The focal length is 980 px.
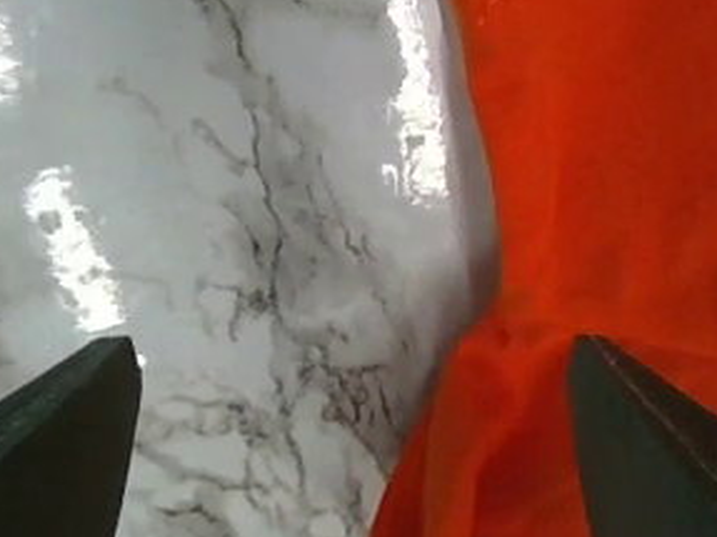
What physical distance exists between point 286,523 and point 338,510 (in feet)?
0.046

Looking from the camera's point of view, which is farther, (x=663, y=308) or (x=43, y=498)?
(x=663, y=308)

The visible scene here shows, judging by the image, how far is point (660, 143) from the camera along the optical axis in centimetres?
19.7

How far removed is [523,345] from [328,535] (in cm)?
8.7

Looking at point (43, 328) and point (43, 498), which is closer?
point (43, 498)

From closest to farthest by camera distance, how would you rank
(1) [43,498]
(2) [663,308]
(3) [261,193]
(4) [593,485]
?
(1) [43,498]
(4) [593,485]
(2) [663,308]
(3) [261,193]

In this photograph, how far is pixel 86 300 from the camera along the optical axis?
22.3cm

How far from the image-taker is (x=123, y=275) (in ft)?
0.726

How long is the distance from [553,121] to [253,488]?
0.399 ft

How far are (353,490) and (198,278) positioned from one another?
0.245 feet

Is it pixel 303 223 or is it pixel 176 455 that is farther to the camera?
pixel 176 455

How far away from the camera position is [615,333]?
0.201 metres

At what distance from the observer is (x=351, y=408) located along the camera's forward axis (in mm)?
247

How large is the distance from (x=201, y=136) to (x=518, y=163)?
67 mm

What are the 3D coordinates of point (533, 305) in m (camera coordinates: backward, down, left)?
(-0.206, 0.008, -0.037)

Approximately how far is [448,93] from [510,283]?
0.142ft

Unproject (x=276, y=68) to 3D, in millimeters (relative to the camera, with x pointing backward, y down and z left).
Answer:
(-204, -42, 17)

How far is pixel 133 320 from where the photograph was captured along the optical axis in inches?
8.94

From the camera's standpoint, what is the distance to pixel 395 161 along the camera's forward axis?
217 mm

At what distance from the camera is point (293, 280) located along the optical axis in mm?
228

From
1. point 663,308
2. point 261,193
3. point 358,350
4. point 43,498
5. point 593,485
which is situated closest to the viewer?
point 43,498

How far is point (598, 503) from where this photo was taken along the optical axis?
131 mm

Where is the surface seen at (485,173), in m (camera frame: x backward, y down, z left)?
(-0.222, -0.022, -0.029)
